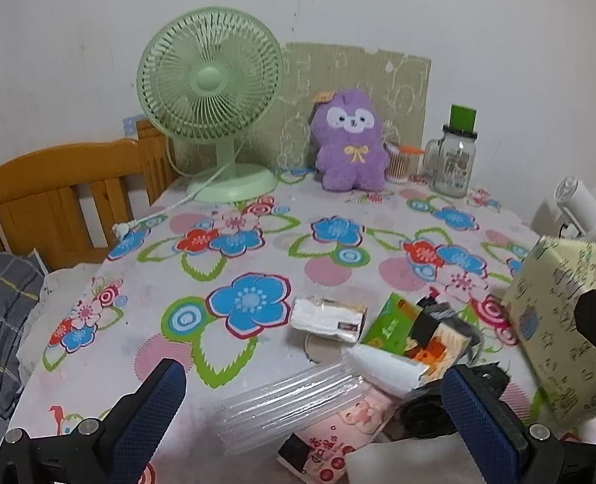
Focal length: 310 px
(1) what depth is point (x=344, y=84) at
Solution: The distance between the lens and point (x=344, y=84) is 0.594 m.
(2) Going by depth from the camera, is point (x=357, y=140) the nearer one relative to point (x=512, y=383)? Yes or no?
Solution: no
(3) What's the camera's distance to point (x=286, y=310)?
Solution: Seen from the camera, point (x=286, y=310) lies at a depth of 0.290 m.
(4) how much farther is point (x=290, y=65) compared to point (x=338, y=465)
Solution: Compared with point (x=338, y=465), point (x=290, y=65) is farther from the lens by 0.417 m.
